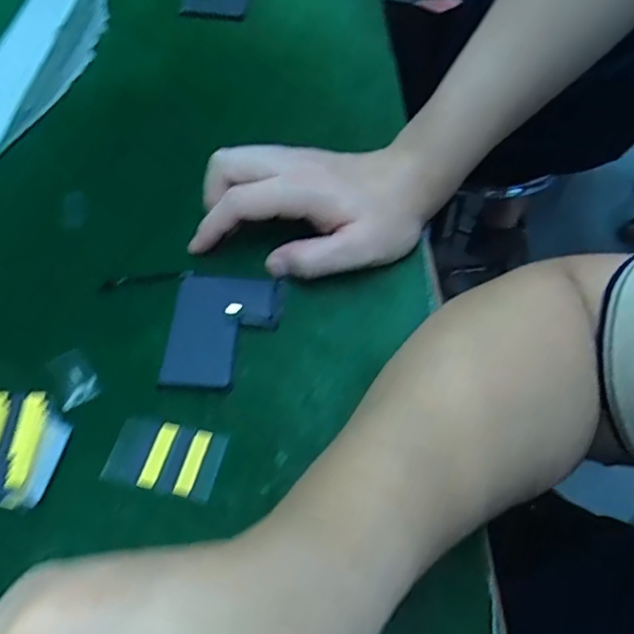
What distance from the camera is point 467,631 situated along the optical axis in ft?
0.819

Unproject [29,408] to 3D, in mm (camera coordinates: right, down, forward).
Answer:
(-134, 43, 287)

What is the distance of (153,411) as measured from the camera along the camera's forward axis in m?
0.302

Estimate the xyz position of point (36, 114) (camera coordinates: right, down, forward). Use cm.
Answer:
(-20.7, -14.9, 45.0)

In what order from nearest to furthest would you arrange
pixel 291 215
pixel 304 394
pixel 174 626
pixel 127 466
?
pixel 174 626 < pixel 127 466 < pixel 304 394 < pixel 291 215

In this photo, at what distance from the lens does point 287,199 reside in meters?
0.351

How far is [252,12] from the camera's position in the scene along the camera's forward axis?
57.5cm

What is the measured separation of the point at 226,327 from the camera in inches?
13.22

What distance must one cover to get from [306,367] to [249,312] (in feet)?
0.150

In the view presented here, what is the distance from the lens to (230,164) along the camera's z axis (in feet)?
1.197

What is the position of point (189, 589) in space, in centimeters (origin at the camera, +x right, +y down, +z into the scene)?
(-2.8, 6.0, 13.5)

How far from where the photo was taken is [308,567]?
0.153m

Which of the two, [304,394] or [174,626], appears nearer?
[174,626]

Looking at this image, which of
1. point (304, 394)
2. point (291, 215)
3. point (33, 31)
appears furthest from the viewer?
point (33, 31)

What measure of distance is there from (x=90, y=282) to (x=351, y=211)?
0.515 ft

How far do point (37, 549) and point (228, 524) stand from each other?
0.258 ft

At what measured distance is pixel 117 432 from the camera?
0.294 meters

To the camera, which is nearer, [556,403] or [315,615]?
[315,615]

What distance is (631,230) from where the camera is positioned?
168.2 centimetres

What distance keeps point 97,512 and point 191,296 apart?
0.127m

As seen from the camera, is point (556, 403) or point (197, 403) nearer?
point (556, 403)

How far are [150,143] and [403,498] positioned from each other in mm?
377

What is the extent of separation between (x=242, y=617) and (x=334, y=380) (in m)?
0.196
